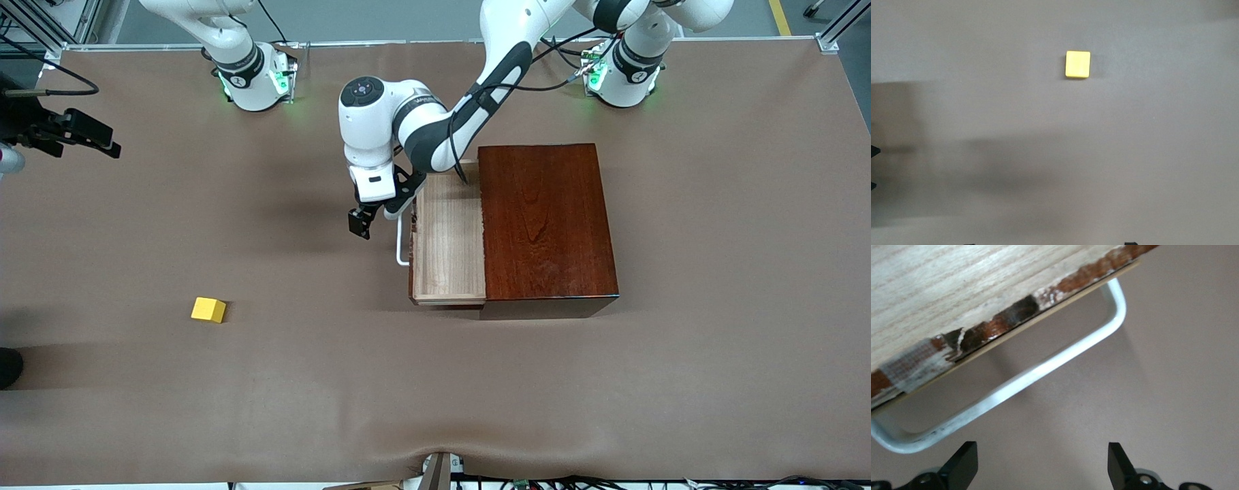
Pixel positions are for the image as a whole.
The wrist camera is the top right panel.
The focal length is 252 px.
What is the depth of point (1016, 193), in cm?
64.9
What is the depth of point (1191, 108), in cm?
57.6
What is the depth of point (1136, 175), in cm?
62.3
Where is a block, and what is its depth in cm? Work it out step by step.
Location: (1077, 64)
Edges: (1077, 50), (1077, 78)
Apparent span = 78 − 50 = 28 px
True span ≈ 5.7 cm
Depth = focal length × true span / apparent span = 252 × 5.7 / 28 = 51.3 cm
